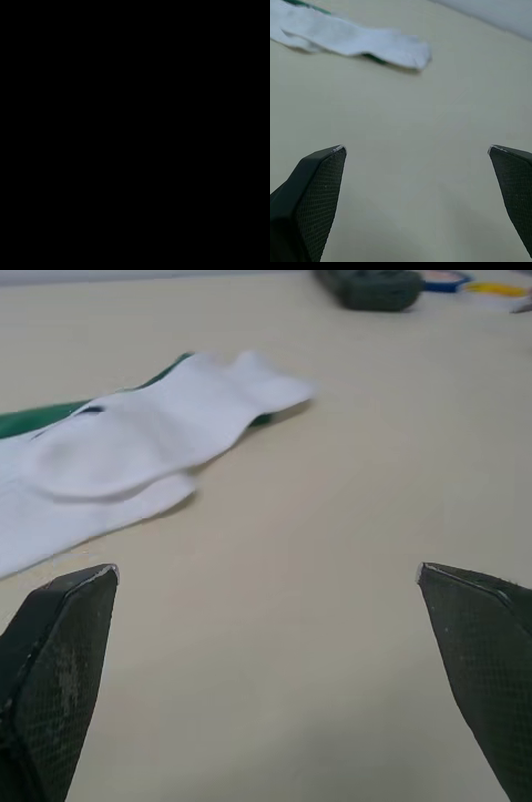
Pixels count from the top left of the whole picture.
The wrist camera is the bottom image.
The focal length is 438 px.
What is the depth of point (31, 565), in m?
0.22
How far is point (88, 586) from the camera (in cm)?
8.2
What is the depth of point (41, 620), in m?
0.07
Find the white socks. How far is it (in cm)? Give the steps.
Position in the image: (98, 470)
Endpoints: (57, 422), (104, 532)
Apparent size = √((104 − 57)² + (532 − 422)²) = 120 px
True size ≈ 6.7 cm
Depth = focal length × true size ÷ apparent size = 438 × 6.7 ÷ 120 = 24.5 cm
